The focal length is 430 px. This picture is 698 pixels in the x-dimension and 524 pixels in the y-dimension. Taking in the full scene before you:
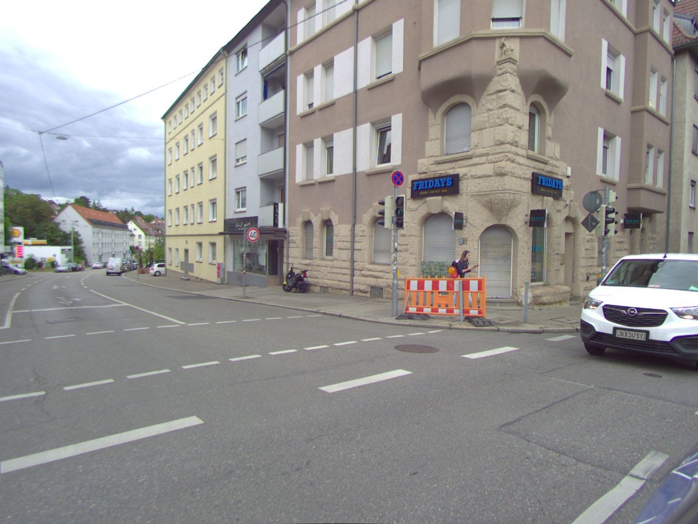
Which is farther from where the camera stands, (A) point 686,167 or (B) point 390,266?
(A) point 686,167

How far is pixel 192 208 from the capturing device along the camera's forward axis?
35421 mm

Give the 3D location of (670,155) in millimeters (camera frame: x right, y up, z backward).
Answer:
(15353, 4886, -21025)

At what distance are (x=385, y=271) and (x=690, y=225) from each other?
2127 cm

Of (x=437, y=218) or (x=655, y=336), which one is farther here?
(x=437, y=218)

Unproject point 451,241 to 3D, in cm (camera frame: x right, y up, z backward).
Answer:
(330, 64, -1414)

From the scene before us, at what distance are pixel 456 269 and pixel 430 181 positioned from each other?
3153mm

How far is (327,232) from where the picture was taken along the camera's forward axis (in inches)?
772

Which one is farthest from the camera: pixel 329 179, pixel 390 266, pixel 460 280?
pixel 329 179

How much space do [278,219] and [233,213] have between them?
693 cm

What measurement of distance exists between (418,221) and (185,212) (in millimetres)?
28170

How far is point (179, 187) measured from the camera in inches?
1508

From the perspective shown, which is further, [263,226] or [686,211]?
[686,211]

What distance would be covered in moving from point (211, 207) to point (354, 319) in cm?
2251

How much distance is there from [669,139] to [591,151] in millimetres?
8048

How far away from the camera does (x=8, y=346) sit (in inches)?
302

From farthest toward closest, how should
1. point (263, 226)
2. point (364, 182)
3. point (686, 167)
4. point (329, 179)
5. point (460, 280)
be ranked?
point (686, 167)
point (263, 226)
point (329, 179)
point (364, 182)
point (460, 280)

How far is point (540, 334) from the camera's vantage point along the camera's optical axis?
977 cm

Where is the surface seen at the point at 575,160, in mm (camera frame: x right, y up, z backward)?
(7902, 3397, -15309)

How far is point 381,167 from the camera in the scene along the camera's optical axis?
16.2 m

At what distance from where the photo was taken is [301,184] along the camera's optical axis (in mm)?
20414

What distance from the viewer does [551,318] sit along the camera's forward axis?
11.4 meters

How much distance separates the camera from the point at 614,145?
1815 centimetres
